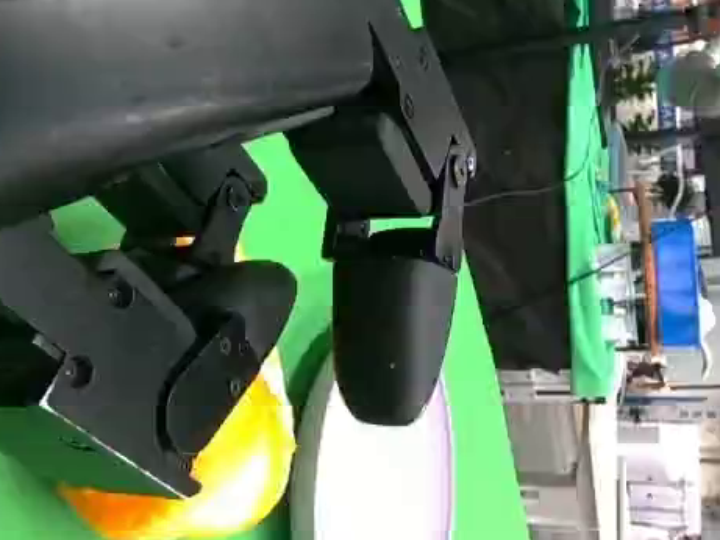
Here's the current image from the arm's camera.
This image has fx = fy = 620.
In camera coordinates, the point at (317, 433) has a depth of 26.9 centimetres.
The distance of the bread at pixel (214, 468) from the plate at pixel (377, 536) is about 21.1 centimetres.
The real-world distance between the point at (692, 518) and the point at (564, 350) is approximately 542.3 centimetres.
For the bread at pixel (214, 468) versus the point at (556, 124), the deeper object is the point at (556, 124).
